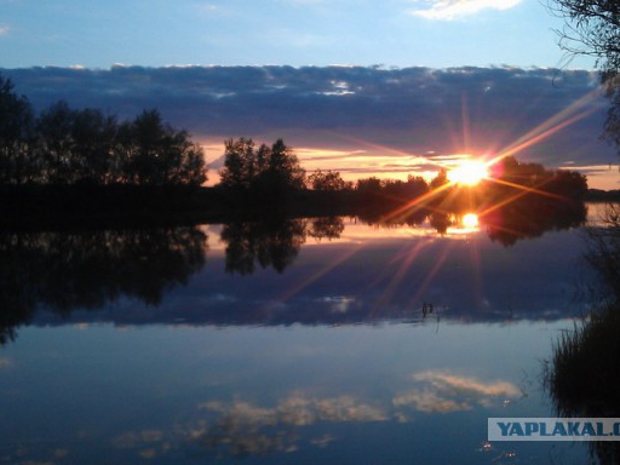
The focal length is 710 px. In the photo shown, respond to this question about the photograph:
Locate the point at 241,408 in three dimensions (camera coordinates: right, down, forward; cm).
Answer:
(-74, 191, 773)

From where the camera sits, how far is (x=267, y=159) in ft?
245

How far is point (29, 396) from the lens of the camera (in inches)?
329

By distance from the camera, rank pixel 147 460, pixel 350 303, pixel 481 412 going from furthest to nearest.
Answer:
pixel 350 303 > pixel 481 412 > pixel 147 460

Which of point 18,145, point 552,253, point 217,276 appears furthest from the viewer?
point 18,145

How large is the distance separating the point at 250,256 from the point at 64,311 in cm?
1115

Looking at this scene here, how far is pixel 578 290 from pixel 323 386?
7.76m

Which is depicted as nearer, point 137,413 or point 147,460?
point 147,460

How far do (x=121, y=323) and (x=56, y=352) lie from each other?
7.44 ft

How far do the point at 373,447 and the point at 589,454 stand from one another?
191 cm

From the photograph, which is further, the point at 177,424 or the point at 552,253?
the point at 552,253

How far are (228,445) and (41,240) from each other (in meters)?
28.8

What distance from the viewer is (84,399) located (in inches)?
322

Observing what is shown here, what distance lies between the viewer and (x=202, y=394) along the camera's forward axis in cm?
831

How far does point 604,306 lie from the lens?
32.2 feet

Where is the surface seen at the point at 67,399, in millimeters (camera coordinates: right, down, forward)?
(-2803, 1922, 8212)

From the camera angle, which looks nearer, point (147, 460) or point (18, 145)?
point (147, 460)

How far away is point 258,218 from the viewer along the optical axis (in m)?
56.5

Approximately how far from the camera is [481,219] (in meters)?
49.2

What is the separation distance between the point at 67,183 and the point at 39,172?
2320 mm

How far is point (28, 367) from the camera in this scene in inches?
386

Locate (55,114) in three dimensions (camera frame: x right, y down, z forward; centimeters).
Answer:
(-1910, -885, 5328)

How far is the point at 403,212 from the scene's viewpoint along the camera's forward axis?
2728 inches
